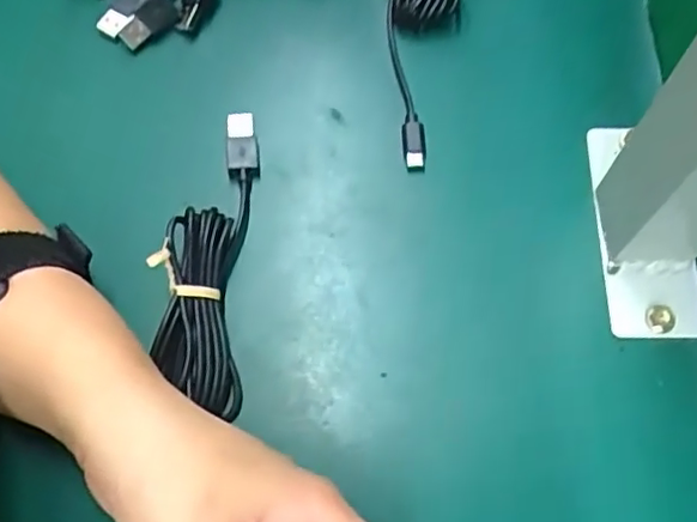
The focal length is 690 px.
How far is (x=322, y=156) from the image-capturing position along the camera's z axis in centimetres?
32.9

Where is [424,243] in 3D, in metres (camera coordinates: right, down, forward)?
(0.035, -0.008, 0.323)

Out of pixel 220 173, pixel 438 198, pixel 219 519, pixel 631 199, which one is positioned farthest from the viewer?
pixel 220 173

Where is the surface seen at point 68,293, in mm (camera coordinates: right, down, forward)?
(-103, 12, 255)

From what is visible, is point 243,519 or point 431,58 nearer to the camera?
point 243,519

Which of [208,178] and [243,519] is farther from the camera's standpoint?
[208,178]

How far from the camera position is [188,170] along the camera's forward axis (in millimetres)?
378

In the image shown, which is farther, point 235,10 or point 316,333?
point 235,10

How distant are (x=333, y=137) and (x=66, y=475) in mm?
186

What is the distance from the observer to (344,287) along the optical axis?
309 mm

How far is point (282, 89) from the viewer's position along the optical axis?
340 mm

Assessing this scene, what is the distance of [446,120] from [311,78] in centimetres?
6.9

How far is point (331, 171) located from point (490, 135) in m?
0.09

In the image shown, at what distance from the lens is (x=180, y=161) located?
37.6 cm

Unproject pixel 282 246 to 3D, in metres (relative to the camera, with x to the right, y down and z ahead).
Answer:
(-0.031, -0.007, 0.320)

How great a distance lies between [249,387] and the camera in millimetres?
290

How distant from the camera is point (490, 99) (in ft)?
1.17

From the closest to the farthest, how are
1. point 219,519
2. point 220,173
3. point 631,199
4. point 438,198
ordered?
1. point 219,519
2. point 631,199
3. point 438,198
4. point 220,173

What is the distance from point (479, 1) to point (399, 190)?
10.7 centimetres

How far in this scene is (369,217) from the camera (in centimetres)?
31.7

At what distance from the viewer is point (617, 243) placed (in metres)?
0.29

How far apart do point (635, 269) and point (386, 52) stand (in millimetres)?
156

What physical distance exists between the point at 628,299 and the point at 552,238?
2.16 inches
